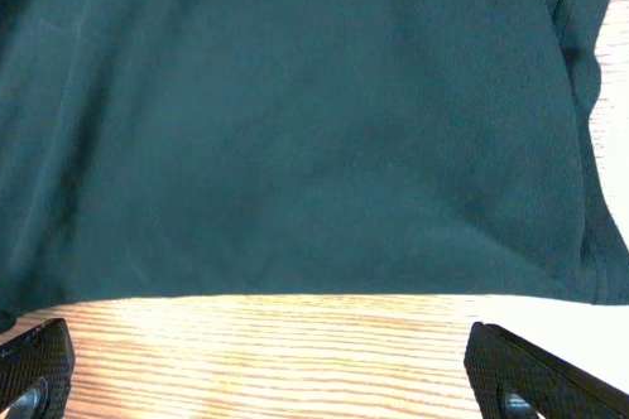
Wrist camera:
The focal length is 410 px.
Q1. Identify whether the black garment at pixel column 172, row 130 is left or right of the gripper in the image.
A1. left

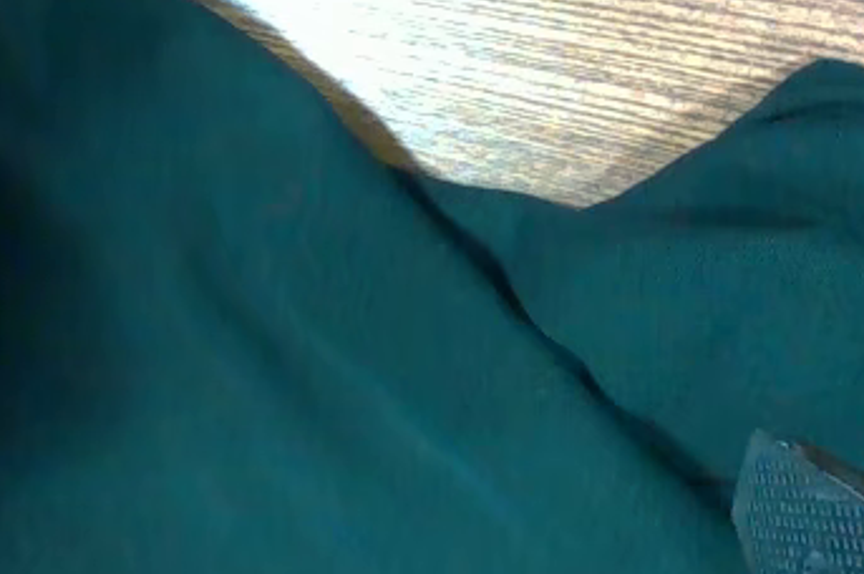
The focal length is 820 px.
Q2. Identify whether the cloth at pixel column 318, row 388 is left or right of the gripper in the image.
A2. left

